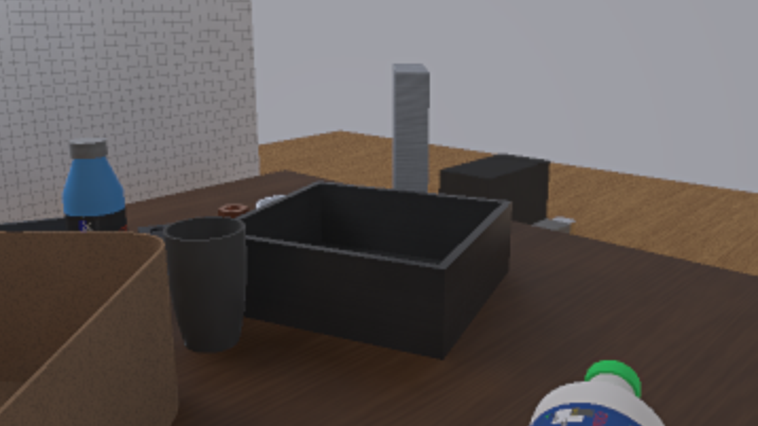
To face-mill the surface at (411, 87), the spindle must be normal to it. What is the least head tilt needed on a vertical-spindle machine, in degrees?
90
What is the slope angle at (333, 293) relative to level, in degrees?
90
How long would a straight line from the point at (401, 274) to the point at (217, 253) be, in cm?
13.2
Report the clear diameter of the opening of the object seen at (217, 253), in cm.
5.5
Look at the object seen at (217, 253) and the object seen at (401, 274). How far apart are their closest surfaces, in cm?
1.6
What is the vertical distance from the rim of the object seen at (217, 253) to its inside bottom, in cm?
8.5
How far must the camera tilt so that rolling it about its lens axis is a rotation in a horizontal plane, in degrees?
74
